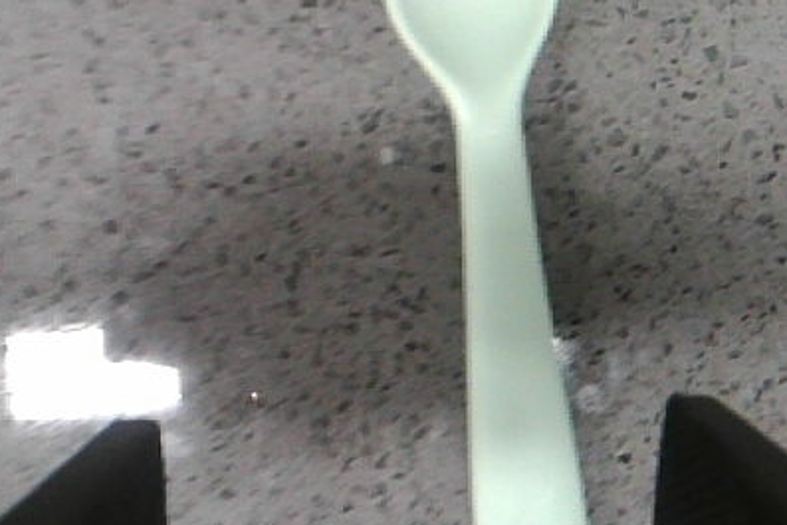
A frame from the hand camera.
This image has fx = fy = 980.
Question: How far ahead of your fingertips is the spoon at (494,187), counting only the way the gripper faces? I need it in centimetres. Round it.
Answer: 7 centimetres.

Question: Looking at the wrist camera feed, what's the up/down separation between the spoon at (494,187) and the gripper's pointing line? I need it in centimetres. Round it.
Answer: Up: 1 centimetre.

Question: gripper to the spoon at (494,187): go left or go right?
Answer: Right.

